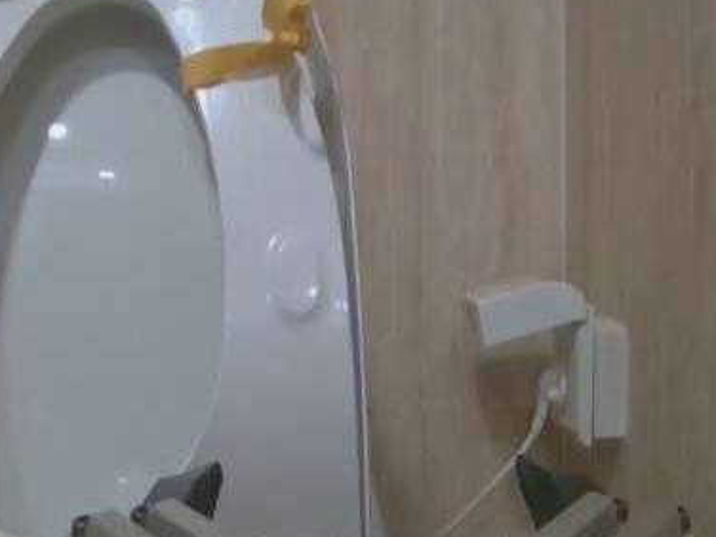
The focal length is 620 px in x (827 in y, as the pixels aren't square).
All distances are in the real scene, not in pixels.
Query: How much distance lies between the spot at (50, 438) and the spot at (278, 494), point to point?
Result: 20.2 centimetres
Query: From where this photo was taken, how far away is the spot at (305, 288)?
Result: 36.8 centimetres
Query: Which of the spot at (278, 494) and the spot at (4, 259) is the camera farther from?
Result: The spot at (4, 259)
